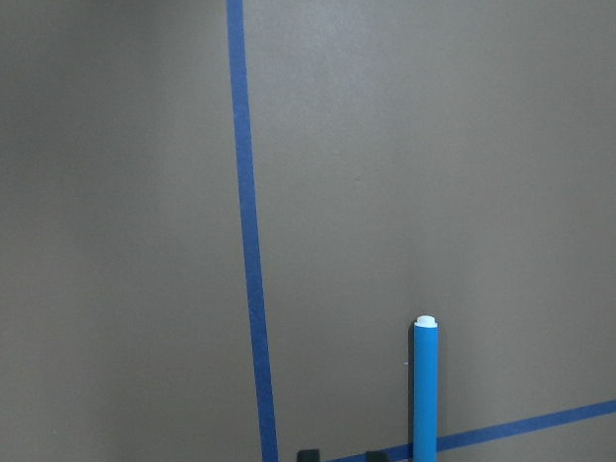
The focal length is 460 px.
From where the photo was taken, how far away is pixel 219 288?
0.918 feet

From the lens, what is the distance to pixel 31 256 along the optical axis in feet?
0.83

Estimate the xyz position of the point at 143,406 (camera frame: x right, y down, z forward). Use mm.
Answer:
(-96, 103, 267)

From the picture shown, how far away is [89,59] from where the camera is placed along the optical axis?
26.4 centimetres

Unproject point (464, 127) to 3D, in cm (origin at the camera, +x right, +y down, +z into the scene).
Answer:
(11.2, -7.4, 32.7)

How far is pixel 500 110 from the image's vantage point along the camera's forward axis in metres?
0.33

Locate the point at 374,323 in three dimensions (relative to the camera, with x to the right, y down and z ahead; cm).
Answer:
(4.4, 6.2, 30.5)

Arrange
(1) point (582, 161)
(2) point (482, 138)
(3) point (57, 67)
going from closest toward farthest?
(3) point (57, 67) → (2) point (482, 138) → (1) point (582, 161)

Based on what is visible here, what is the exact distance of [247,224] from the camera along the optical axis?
285 millimetres

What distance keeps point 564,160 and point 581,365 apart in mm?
158

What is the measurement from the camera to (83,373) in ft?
0.85

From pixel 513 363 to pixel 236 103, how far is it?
0.878ft

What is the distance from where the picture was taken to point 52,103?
0.26m

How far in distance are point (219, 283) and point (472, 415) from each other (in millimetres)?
202

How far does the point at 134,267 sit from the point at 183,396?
0.08 meters

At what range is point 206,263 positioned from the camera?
10.95 inches

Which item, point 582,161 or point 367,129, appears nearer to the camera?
point 367,129

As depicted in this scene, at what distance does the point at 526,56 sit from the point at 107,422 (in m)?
0.38

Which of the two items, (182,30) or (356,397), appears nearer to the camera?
(182,30)

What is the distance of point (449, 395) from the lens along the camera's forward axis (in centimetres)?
31.9

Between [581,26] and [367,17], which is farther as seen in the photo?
[581,26]

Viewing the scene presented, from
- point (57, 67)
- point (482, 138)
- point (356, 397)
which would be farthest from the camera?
point (482, 138)
